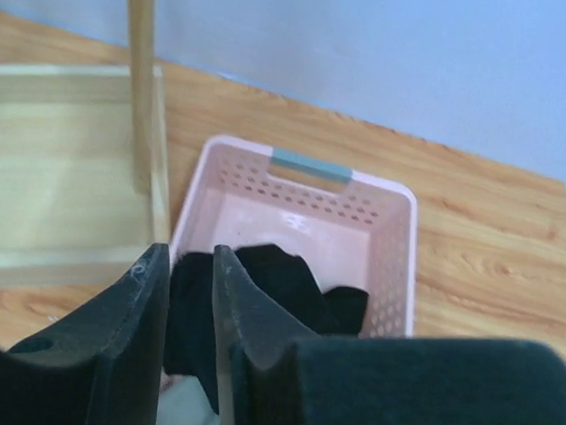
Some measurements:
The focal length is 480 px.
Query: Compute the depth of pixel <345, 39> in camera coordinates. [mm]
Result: approximately 528 mm
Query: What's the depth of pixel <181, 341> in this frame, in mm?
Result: approximately 354 mm
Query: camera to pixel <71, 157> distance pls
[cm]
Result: approximately 49.3 cm
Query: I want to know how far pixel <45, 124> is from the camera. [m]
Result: approximately 0.503 m
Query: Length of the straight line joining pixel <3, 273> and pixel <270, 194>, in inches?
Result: approximately 10.7 in
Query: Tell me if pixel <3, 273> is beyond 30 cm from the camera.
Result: yes
